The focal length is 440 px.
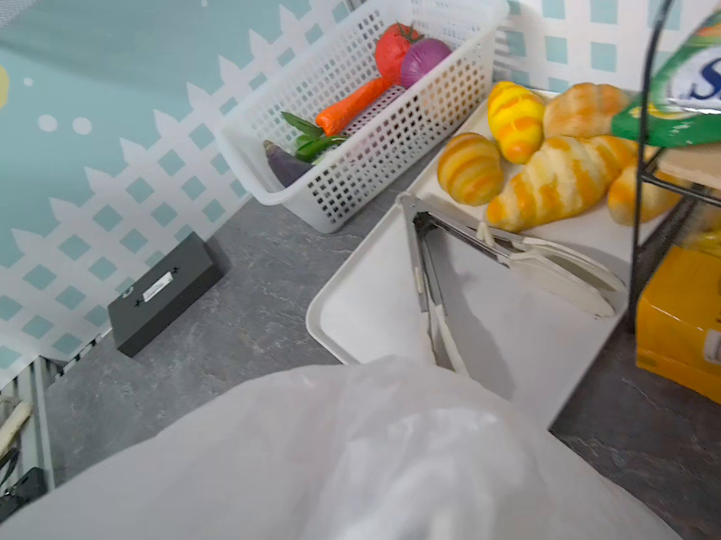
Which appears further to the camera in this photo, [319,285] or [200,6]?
[200,6]

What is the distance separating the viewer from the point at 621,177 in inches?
15.21

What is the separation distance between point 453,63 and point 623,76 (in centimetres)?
18.5

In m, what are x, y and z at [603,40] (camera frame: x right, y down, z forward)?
(0.259, -0.228, 0.466)

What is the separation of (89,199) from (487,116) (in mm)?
560

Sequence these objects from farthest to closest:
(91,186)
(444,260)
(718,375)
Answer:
1. (91,186)
2. (444,260)
3. (718,375)

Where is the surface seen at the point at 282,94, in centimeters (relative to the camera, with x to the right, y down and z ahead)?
(-11.3, -24.0, 65.8)

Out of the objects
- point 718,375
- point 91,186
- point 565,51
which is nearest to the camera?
point 718,375

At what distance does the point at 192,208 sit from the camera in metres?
0.739

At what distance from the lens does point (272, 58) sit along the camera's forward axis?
2.346 feet

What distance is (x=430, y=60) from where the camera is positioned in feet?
1.882

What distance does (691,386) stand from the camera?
10.89 inches

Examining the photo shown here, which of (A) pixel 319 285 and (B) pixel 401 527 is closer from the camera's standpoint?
(B) pixel 401 527

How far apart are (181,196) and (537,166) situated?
54.7 cm

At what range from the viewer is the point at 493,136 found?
51.8cm

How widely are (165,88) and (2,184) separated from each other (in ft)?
0.779

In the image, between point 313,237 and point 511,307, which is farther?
point 313,237

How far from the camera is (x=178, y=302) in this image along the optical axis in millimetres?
597

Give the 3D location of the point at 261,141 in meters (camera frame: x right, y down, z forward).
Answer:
(-0.145, -0.177, 0.667)

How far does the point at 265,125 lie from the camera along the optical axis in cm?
66.2

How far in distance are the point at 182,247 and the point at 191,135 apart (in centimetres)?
16.8

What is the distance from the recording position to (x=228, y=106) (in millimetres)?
707

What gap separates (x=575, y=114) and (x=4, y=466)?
0.779 m
